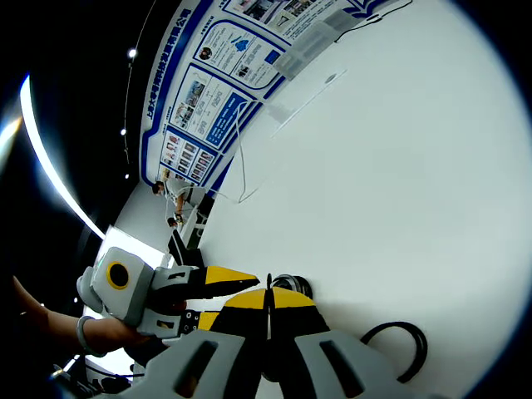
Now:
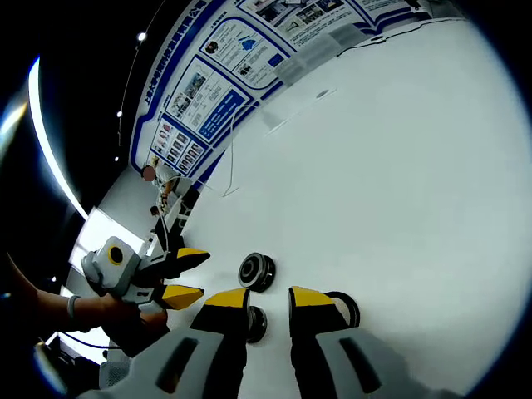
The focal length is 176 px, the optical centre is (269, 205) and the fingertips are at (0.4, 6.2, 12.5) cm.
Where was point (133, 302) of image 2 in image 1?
[154, 336]
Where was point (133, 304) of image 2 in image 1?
[154, 337]
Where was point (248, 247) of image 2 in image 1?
[273, 262]
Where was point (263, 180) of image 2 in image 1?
[281, 180]
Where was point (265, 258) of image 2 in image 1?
[298, 281]
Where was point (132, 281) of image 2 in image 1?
[147, 304]
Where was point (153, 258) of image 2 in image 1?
[171, 274]
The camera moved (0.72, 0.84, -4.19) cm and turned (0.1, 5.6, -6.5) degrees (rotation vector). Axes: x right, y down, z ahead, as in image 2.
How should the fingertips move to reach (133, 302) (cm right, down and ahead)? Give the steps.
Same point in image 1: (154, 336)
Lens distortion: too large to triangulate
Depth by eye ≈ 15.3 cm
Right of the camera ≈ -17.9 cm
Down from the camera ≈ 12.9 cm
Offset = (right, down, depth) - fingertips = (-17.9, 12.9, 15.3) - (0.4, 6.2, 12.5) = (-18.3, 6.7, 2.8) cm
Is that point where the fingertips would close? no
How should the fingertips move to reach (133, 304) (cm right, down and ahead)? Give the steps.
Same point in image 1: (154, 337)
Lens distortion: too large to triangulate
Depth by eye ≈ 15.6 cm
Right of the camera ≈ -18.4 cm
Down from the camera ≈ 13.5 cm
Offset = (right, down, depth) - fingertips = (-18.4, 13.5, 15.6) - (0.4, 6.2, 12.5) = (-18.8, 7.3, 3.1) cm
Is that point where the fingertips would close? no
